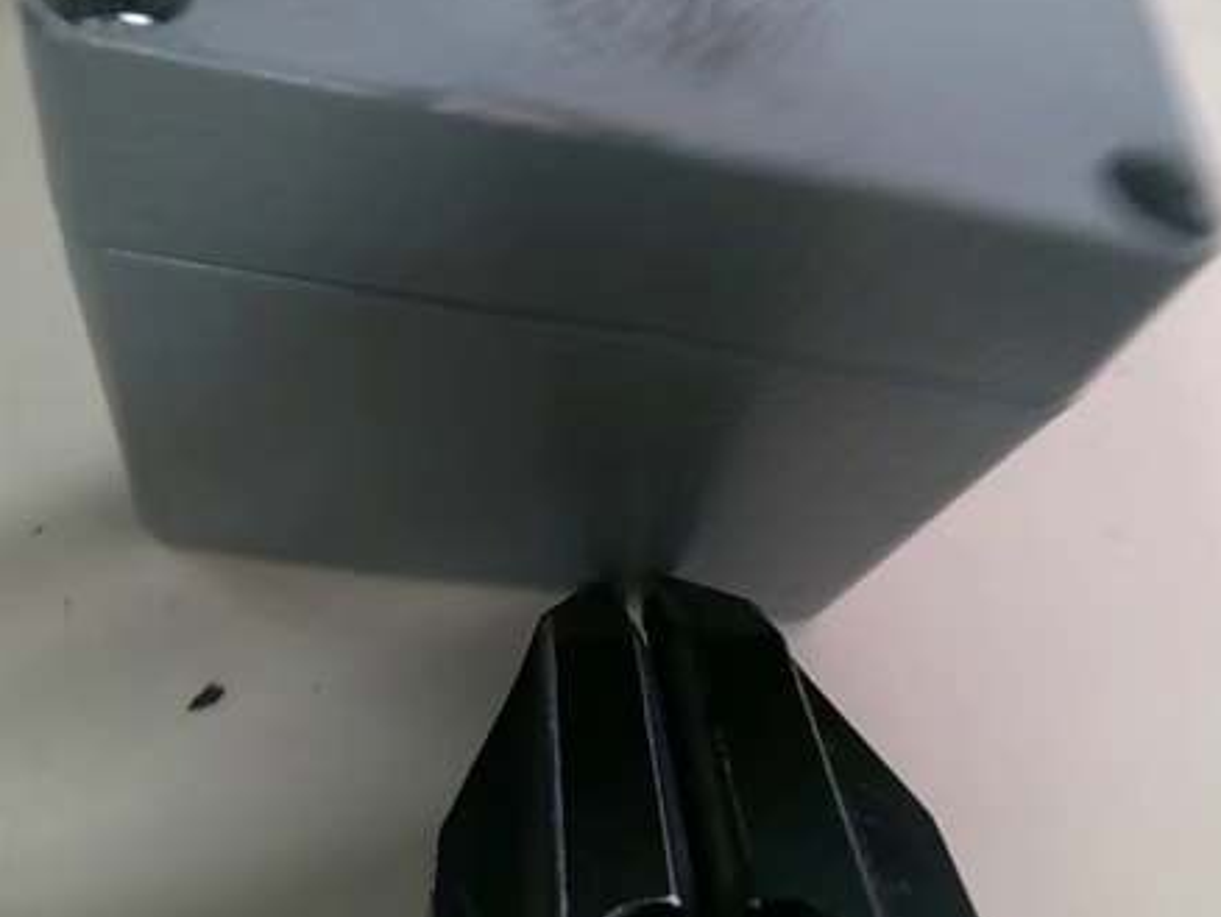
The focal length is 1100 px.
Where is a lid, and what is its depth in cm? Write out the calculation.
Location: (617, 6)
Edge pixels: (45, 144), (1186, 144)
Size in pixels = 1186 - 45 = 1141 px
Real size ≈ 6.7 cm
Distance from the camera = focal length × real size / size in pixels = 1100 × 6.7 / 1141 = 6.5 cm
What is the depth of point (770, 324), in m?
0.066
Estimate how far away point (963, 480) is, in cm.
8.1
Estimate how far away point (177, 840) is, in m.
0.089
